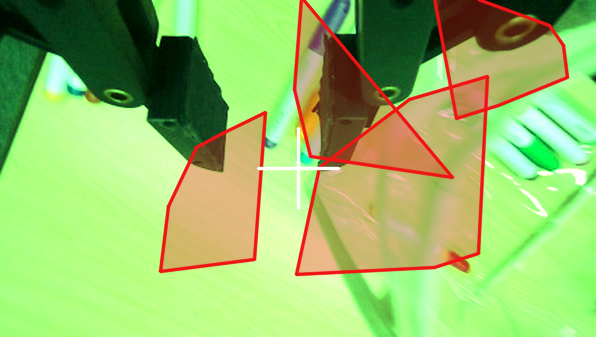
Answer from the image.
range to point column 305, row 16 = 9.5 inches
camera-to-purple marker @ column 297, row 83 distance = 9.8 inches
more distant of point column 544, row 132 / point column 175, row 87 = point column 544, row 132
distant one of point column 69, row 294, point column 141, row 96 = point column 69, row 294
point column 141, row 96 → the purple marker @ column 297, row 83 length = 7.5 inches
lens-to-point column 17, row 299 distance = 13.2 inches
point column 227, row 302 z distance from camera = 13.6 inches
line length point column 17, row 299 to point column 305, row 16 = 16.7 inches
